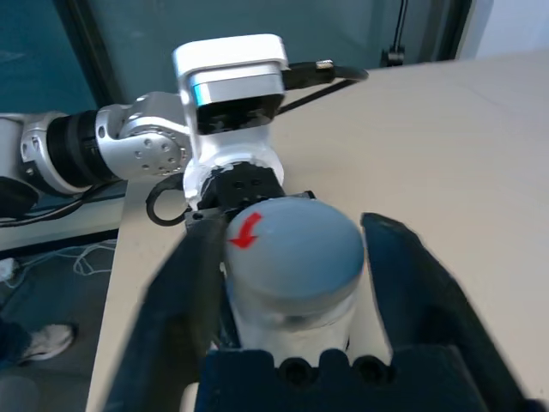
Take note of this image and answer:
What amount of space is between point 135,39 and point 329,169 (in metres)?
0.924

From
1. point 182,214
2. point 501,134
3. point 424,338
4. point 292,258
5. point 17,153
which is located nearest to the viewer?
point 424,338

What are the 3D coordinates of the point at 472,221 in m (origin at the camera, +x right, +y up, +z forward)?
(0.230, -0.019, 0.383)

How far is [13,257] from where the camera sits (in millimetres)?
1162

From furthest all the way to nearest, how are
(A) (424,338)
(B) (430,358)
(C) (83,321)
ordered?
(C) (83,321)
(A) (424,338)
(B) (430,358)

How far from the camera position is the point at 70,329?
989 millimetres

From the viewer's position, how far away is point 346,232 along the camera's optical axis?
0.388ft

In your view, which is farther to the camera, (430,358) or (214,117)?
(214,117)

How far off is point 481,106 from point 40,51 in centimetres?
118.2

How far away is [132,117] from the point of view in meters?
0.243

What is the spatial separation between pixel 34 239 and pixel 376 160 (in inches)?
46.59

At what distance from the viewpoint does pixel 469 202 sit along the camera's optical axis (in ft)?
1.340

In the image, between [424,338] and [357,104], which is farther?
[357,104]

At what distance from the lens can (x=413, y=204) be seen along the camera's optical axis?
1.333 feet

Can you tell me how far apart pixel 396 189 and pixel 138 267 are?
31.6 centimetres

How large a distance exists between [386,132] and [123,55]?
94.1 cm

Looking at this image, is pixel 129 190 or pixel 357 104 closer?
pixel 129 190

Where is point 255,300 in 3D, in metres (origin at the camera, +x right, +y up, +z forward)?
(-0.005, -0.031, 0.110)

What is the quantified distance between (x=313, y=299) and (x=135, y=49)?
1.207m

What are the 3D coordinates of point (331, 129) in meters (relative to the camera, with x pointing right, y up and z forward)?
(0.100, 0.122, 0.552)

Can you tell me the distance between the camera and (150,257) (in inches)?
13.52

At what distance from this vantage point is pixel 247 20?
1.075 meters

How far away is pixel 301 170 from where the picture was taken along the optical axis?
0.464 m
